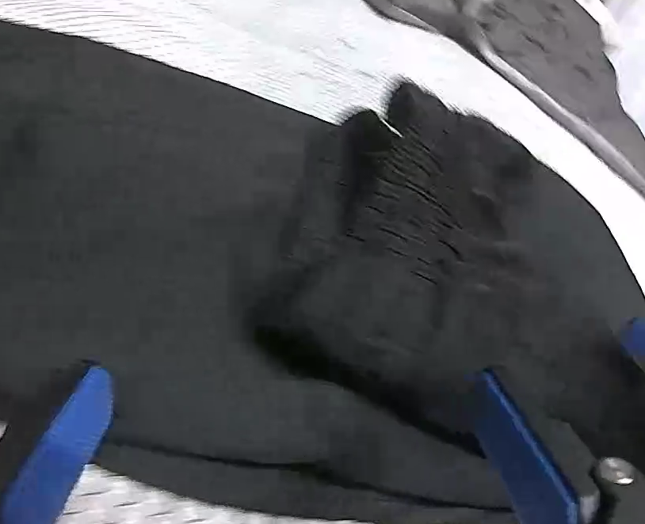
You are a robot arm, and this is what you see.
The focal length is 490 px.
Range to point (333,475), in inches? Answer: Seen from the camera, point (333,475) lies at a depth of 7.1 in.
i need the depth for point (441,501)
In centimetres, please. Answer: From the viewpoint of this photo, point (441,501) is 19.3 cm away.
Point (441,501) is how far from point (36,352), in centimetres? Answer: Measured in 3D, the distance from point (36,352) to point (441,501) is 17.7 cm.
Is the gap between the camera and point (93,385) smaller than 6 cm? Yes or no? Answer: no
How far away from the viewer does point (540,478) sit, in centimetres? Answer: Looking through the camera, point (540,478) is about 7.6 cm away.
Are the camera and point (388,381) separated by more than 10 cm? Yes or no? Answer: yes
